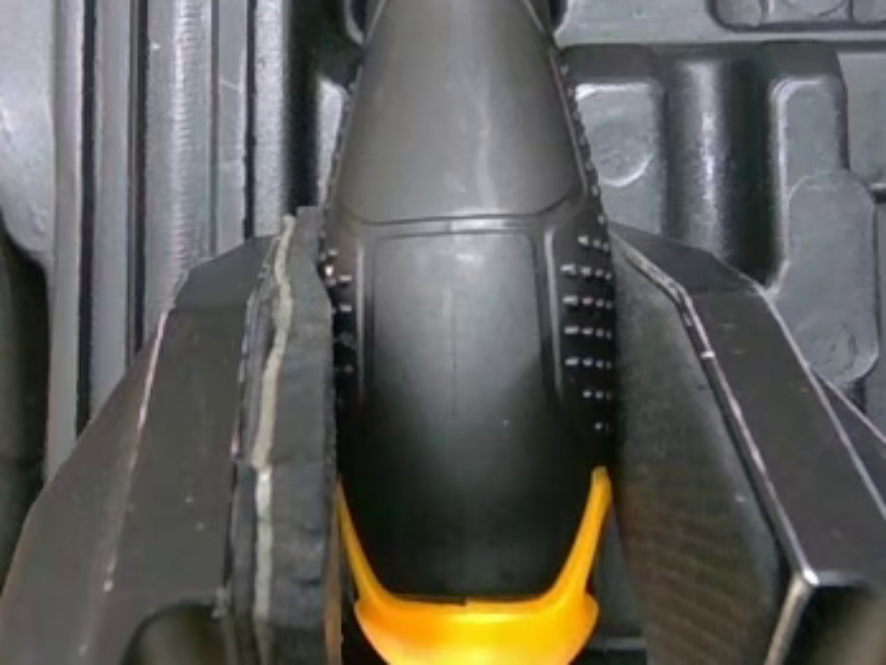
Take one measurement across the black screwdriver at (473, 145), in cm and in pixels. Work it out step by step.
Real size: about 2.1 cm
Opposite edges: (339, 154), (583, 138)
Size in pixels = sqrt((583 - 339)^2 + (154 - 138)^2) = 245 px
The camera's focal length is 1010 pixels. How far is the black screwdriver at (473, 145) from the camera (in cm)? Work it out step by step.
Distance = focal length * real size / size in pixels = 1010 * 2.1 / 245 = 8.7 cm
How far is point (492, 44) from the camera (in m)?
0.09
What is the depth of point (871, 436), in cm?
6.3
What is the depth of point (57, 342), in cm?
10.7
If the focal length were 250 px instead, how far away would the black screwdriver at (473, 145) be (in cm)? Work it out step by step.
Distance = focal length * real size / size in pixels = 250 * 2.1 / 245 = 2.1 cm
